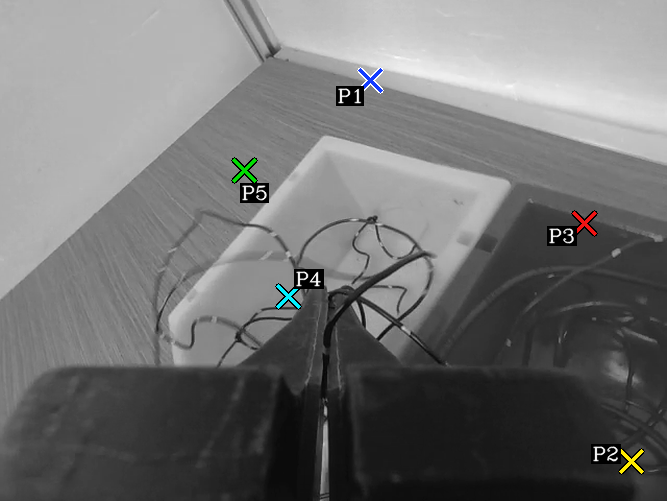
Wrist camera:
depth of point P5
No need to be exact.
About 0.40 m.
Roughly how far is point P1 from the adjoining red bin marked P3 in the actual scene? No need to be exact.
About 0.31 m.
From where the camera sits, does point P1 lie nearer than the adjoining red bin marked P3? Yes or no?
No.
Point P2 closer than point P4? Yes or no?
Yes.
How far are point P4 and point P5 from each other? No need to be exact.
About 0.19 m.
